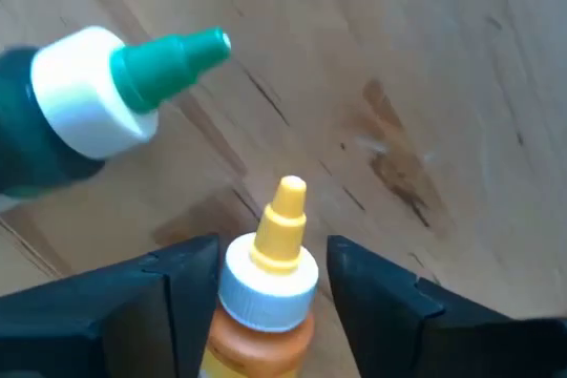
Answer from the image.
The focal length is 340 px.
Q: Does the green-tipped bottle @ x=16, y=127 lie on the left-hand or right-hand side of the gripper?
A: left
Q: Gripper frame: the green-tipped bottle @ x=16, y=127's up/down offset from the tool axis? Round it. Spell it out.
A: four centimetres up
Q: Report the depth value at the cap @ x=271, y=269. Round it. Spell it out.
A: nine centimetres
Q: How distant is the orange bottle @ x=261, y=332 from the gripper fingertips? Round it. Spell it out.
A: three centimetres
